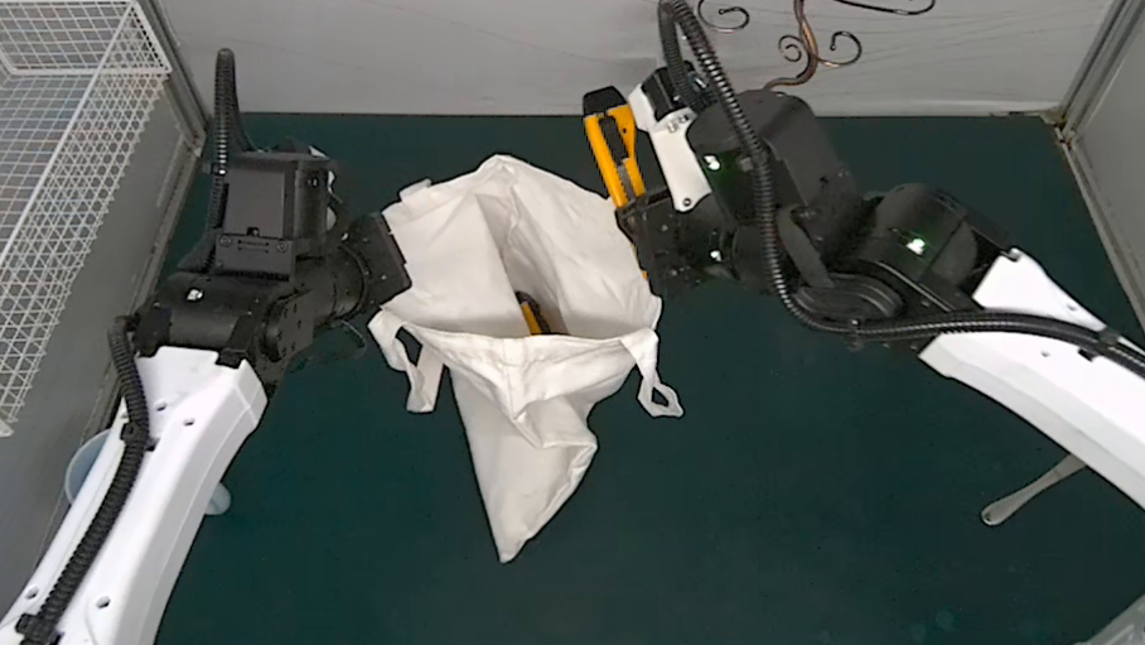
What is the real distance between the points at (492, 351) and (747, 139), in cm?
31.7
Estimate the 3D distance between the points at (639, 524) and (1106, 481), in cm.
50.8
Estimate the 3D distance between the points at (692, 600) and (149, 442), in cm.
54.5
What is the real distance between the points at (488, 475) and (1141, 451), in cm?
60.1
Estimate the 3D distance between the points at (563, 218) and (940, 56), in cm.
64.3
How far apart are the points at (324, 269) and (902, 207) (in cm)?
38.9
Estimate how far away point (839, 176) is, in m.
0.513
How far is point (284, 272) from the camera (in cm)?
58.4
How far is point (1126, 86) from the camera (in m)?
1.189
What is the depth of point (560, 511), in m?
0.845
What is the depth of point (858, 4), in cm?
90.8
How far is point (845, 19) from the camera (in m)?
0.896
